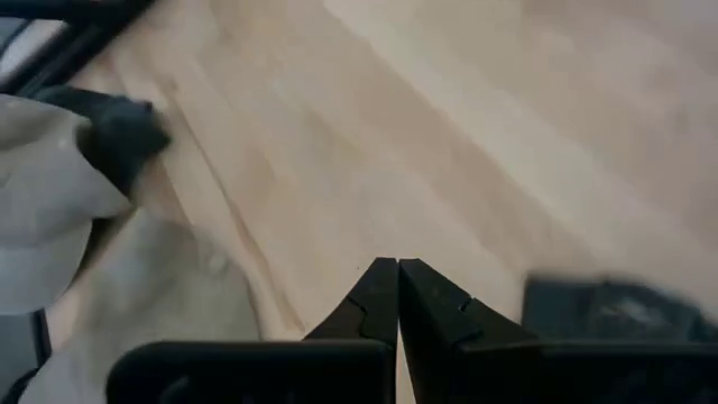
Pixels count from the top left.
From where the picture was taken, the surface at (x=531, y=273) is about 241mm away.
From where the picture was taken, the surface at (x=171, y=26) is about 462mm away.
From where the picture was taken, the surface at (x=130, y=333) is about 271mm away.
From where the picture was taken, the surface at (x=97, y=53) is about 494mm away.
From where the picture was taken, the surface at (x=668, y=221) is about 226mm away.
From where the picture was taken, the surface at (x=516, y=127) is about 275mm away.
